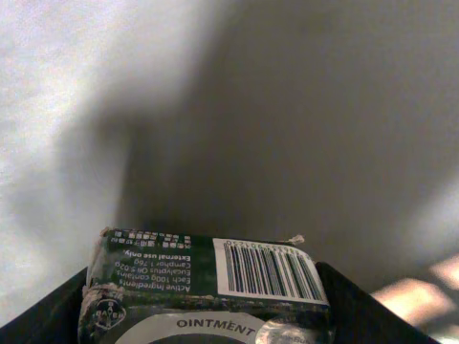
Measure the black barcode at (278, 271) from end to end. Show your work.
True size ≈ 2.4 cm
Opposite edges: (217, 266), (316, 275)
Size in pixels = √((316 - 217)² + (275 - 266)²) = 99 px
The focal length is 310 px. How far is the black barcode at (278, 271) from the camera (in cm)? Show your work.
Depth = focal length · true size / size in pixels = 310 · 2.4 / 99 = 7.5 cm
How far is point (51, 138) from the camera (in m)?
0.086
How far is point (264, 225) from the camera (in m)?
0.119
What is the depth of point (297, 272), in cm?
7.4
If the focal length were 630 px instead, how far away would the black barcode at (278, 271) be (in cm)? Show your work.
Depth = focal length · true size / size in pixels = 630 · 2.4 / 99 = 15.3 cm
